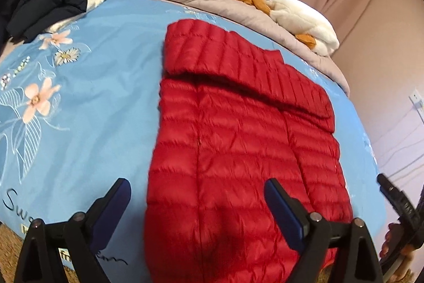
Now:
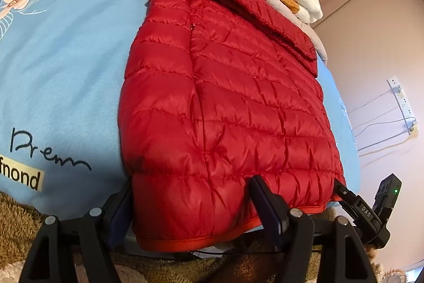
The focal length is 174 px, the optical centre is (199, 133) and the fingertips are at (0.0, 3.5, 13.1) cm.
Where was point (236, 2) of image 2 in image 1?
[245, 86]
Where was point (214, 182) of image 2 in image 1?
[207, 282]
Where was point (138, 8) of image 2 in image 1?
[151, 116]
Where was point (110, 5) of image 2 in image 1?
[123, 120]
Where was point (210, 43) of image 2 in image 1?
[216, 156]
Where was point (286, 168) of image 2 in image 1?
[274, 258]
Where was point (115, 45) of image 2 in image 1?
[135, 172]
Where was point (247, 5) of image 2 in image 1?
[256, 87]
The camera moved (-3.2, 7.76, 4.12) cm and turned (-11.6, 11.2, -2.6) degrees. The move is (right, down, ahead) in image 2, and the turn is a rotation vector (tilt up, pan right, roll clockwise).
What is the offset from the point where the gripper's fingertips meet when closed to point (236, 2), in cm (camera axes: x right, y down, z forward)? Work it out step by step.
In image 1: (245, 86)
Lens distortion: too large to triangulate
Depth ≈ 21.1 cm
Right of the camera ≈ 5.8 cm
Down from the camera ≈ -20.2 cm
Offset = (right, down, depth) - fingertips = (5.8, -20.2, 21.1) - (0.0, 3.5, 13.1) = (5.8, -23.7, 8.0) cm
If I closed now, would that point be between the fingertips? no
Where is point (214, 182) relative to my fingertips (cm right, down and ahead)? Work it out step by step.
In image 1: (207, 282)
Lens distortion: too large to triangulate
Depth ≈ 9.4 cm
Right of the camera = (x - centre x) × depth / focal length = (214 - 199) × 9.4 / 174 = 0.8 cm
Down from the camera = (y - centre y) × depth / focal length = (182 - 133) × 9.4 / 174 = 2.6 cm
Offset = (right, down, depth) - fingertips = (0.8, 2.6, 9.4) - (0.0, 3.5, 13.1) = (0.8, -0.9, -3.7) cm
If I closed now, would that point be between the fingertips? maybe
